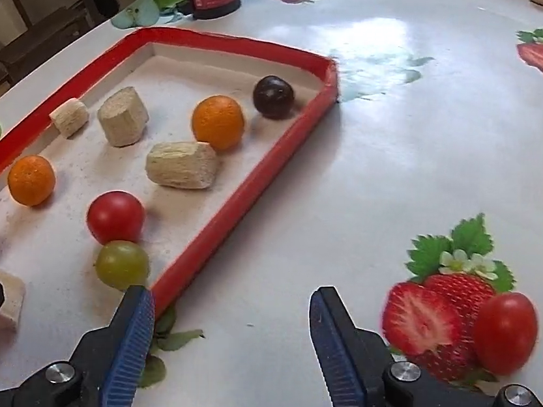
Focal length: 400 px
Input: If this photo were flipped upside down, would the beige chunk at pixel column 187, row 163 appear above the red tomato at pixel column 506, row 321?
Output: no
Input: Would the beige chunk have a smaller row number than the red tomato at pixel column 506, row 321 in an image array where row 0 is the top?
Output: yes
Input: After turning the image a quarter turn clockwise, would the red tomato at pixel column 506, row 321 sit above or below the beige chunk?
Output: below
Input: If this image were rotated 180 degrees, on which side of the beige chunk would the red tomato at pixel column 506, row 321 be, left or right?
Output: left
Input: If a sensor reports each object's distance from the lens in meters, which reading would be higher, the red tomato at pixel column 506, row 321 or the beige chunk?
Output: the beige chunk
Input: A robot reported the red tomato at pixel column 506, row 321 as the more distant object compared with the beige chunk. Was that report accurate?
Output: no
